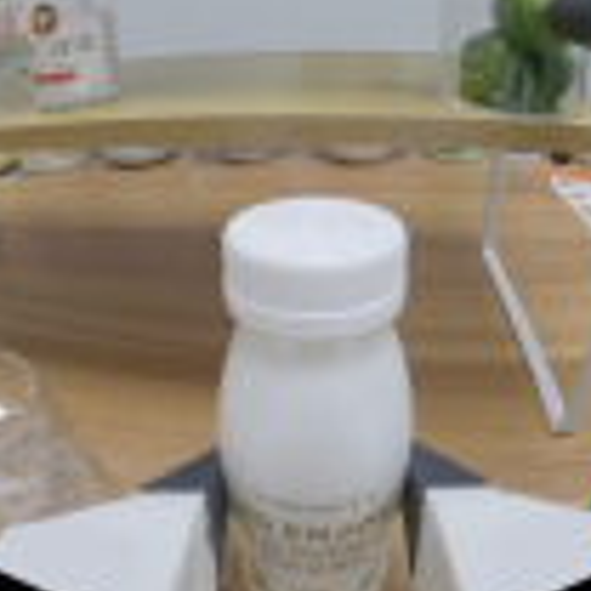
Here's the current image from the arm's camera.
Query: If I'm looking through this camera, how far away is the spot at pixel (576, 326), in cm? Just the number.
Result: 30.2
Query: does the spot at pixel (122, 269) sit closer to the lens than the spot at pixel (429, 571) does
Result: no
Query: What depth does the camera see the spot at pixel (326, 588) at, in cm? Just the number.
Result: 12.6
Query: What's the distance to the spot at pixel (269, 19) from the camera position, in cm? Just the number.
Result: 172.9
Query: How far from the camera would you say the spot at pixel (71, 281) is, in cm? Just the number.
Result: 37.2
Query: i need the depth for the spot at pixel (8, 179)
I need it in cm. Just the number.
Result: 58.5
